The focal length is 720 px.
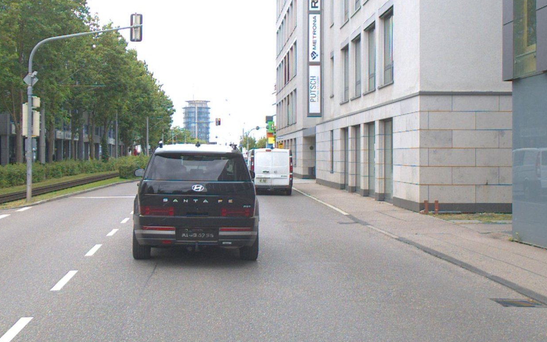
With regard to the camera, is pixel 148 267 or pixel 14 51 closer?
pixel 148 267

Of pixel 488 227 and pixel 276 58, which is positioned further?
pixel 276 58

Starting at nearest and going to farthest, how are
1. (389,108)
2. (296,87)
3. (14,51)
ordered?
(389,108) → (14,51) → (296,87)

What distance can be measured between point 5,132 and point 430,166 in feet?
131

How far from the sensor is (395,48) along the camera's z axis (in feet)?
77.5

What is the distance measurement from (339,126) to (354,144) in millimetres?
3697

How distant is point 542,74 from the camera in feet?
43.6

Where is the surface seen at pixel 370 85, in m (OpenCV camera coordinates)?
(3.87, -3.24, 28.63)

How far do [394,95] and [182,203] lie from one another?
1546 cm

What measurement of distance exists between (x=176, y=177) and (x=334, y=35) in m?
27.6

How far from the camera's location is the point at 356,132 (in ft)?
103

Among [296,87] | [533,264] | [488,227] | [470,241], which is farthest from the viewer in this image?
[296,87]

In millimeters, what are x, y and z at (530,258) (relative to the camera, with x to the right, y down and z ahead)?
(4027, 1313, 11537)

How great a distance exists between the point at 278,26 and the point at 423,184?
50.2 m

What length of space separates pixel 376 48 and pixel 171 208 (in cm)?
1812

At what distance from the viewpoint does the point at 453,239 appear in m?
14.6

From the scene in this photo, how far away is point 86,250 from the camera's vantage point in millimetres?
11851

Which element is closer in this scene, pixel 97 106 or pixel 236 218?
pixel 236 218

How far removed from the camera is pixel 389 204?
2394 cm

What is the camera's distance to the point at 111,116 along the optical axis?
232 ft

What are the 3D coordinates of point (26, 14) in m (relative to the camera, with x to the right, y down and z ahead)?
(-13.89, -8.39, 39.34)

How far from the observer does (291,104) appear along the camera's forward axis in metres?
58.0

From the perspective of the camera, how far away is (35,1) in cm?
4662
